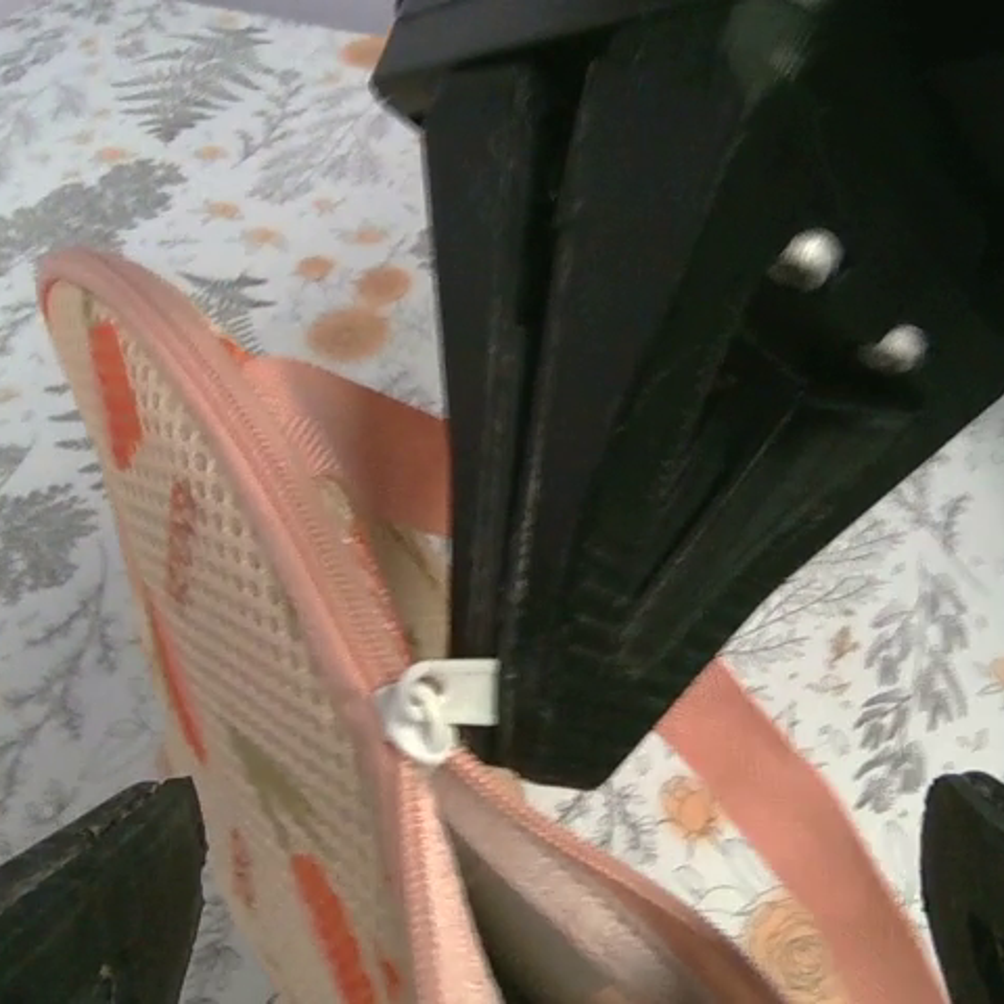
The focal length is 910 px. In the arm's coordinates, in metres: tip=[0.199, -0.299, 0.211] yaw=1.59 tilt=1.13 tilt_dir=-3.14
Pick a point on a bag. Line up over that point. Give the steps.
Bag: at (411, 890)
Where the gripper would land: (556, 853)
Gap right in the image ≈ -0.015 m
Gap up in the image ≈ -0.006 m
Image right, in the arm's axes = (cos(yaw), sin(yaw)) = (cos(1.59), sin(1.59)) = (-0.019, 1.000)
Image up, in the arm's axes = (-sin(yaw), cos(yaw)) = (-1.000, -0.019)
Move = gap right · image right + gap up · image up = -0.015 · (-0.019, 1.000) + (-0.006) · (-1.000, -0.019) = (0.006, -0.015) m
Goal = tip + move = (0.199, -0.299) + (0.006, -0.015) = (0.205, -0.314) m
Length of the move = √(0.006² + (-0.015)²) = 0.016 m
Lined up before the move (within 0.02 m)? 0.016 < 0.02, so yes
